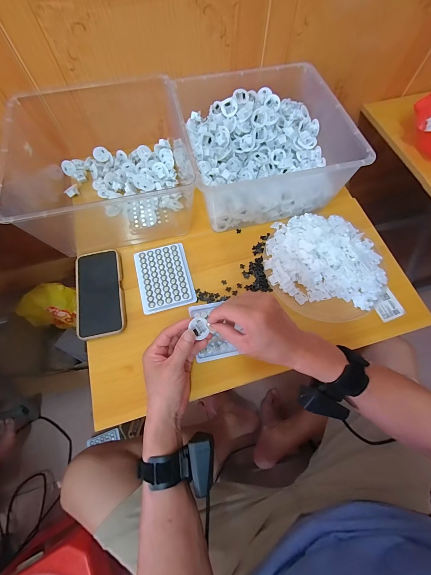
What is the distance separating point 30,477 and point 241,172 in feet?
3.16

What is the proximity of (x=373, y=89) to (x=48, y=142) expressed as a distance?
2.544 feet

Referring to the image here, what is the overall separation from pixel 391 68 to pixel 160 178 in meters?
0.61

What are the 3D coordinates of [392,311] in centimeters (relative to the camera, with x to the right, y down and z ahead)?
(31.4, 4.3, 44.7)

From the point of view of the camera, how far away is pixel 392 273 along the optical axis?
0.48 metres

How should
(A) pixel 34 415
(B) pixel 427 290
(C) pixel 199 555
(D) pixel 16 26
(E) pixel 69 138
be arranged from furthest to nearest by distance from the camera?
1. (B) pixel 427 290
2. (A) pixel 34 415
3. (E) pixel 69 138
4. (D) pixel 16 26
5. (C) pixel 199 555

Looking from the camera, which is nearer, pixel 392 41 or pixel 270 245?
pixel 270 245

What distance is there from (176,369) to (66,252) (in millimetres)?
316

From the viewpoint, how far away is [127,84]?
1.568 ft

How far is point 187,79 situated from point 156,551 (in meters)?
0.71

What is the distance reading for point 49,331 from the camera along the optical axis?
809 mm

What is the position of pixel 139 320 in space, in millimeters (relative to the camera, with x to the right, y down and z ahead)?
(-133, 58, 443)

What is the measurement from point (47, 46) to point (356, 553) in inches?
32.53

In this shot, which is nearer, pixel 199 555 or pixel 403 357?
pixel 199 555

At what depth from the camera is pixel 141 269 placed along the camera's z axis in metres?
0.47

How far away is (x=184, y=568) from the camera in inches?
10.96

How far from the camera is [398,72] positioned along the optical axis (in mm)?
607

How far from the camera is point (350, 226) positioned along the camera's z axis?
49.4cm

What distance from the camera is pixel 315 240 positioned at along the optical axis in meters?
0.46

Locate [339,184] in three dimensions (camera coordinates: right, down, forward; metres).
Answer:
(0.225, -0.188, 0.459)

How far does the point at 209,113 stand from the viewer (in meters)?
0.53

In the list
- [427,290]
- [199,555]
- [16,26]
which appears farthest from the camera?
[427,290]

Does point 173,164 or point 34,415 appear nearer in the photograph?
point 173,164
